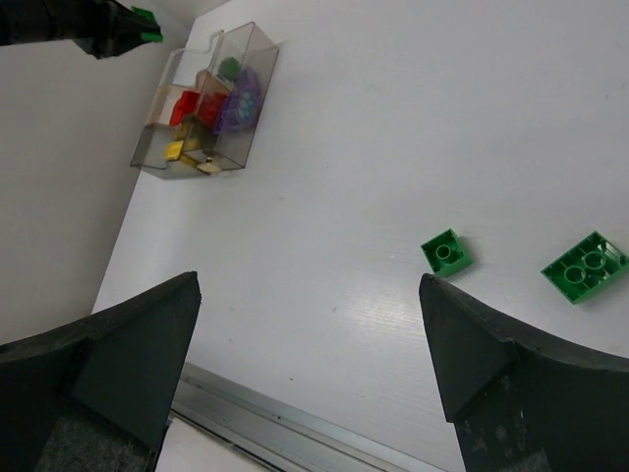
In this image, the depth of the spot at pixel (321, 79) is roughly 0.546m.
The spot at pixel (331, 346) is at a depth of 0.398m.
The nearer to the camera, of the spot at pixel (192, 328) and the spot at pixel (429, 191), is the spot at pixel (192, 328).
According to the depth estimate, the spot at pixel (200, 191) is 0.636m from the camera.
